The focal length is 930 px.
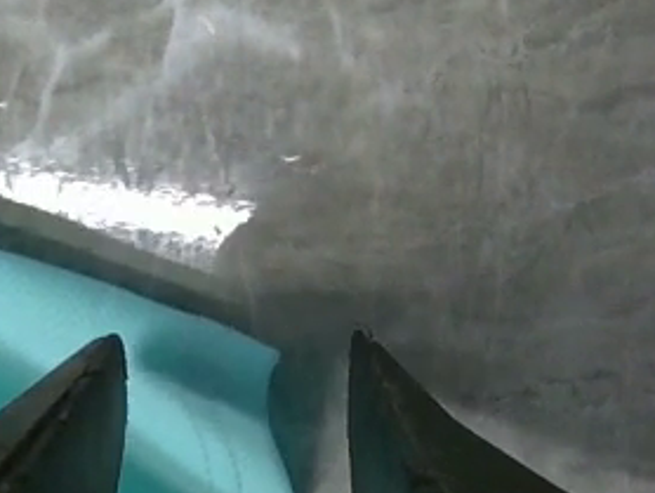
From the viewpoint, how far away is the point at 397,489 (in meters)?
0.091

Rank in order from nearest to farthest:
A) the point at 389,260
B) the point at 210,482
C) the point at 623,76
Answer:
the point at 623,76 < the point at 389,260 < the point at 210,482

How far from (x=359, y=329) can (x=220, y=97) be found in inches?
1.72

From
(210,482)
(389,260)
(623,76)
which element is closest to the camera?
(623,76)

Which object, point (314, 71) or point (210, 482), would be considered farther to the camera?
point (210, 482)

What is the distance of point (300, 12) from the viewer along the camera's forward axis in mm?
138

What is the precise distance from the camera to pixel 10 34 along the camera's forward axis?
0.156 meters

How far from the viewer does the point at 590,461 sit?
0.148 m

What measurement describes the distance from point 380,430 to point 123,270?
7.5 centimetres

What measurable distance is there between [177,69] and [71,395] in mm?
59

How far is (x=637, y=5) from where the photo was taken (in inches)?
4.80

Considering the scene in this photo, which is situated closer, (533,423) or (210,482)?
(533,423)

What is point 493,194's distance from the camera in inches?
5.41

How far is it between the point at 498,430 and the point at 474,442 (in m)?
0.053

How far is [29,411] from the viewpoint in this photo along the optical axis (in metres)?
0.107

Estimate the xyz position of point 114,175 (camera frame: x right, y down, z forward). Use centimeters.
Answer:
(-3.7, -1.2, 16.0)

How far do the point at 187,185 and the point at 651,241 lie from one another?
7.3 centimetres

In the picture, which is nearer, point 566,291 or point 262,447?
point 566,291

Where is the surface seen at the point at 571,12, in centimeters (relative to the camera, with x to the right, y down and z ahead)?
(3.2, -3.1, 12.5)

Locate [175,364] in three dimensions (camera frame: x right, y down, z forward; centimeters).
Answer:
(-2.7, 2.1, 16.5)

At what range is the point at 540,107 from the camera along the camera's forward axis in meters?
0.131

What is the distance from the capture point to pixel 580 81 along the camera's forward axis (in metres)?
0.128
